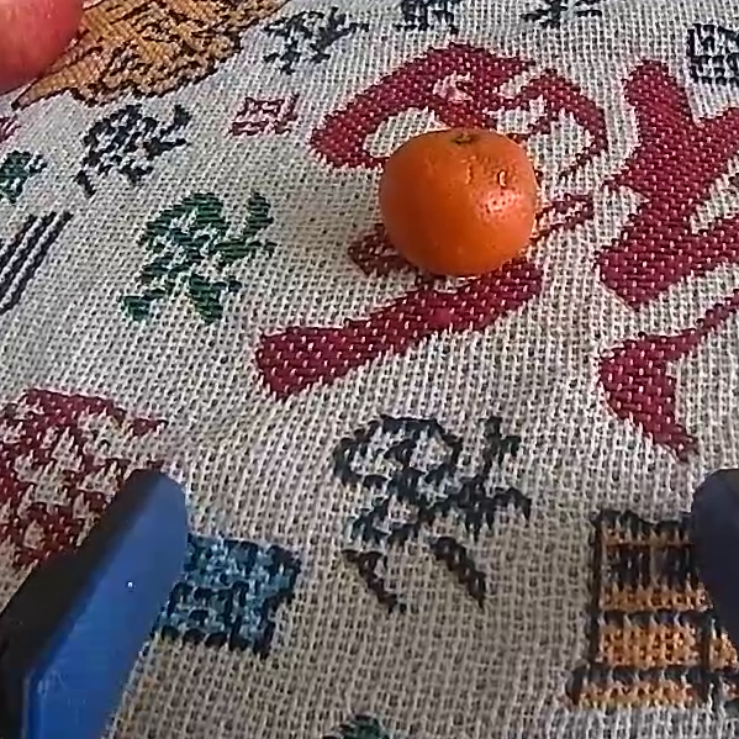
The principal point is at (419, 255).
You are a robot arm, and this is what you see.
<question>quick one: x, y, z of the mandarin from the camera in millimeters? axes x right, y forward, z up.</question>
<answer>5, 143, 14</answer>
